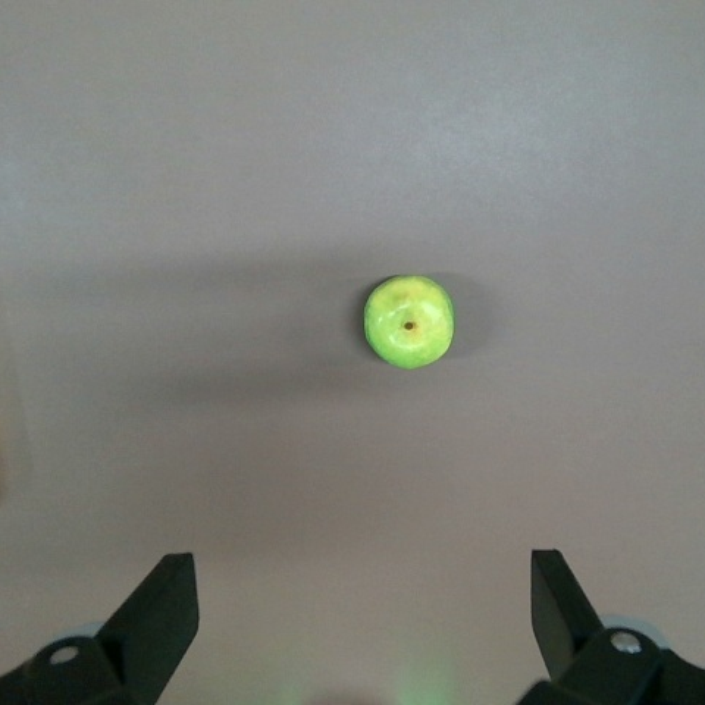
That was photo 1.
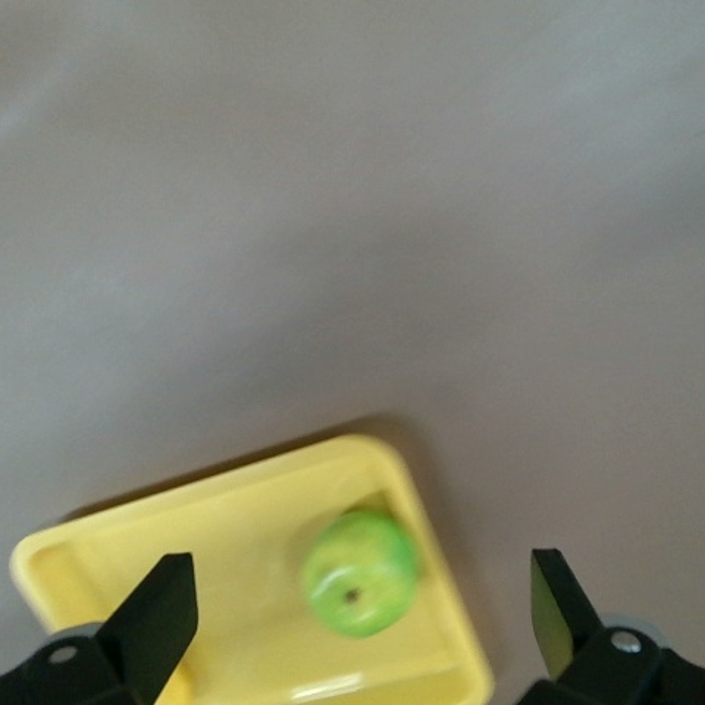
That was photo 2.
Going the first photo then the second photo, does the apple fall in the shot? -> yes
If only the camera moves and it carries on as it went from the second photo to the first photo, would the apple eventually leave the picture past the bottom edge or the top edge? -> the top edge
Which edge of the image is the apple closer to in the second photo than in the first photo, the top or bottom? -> bottom
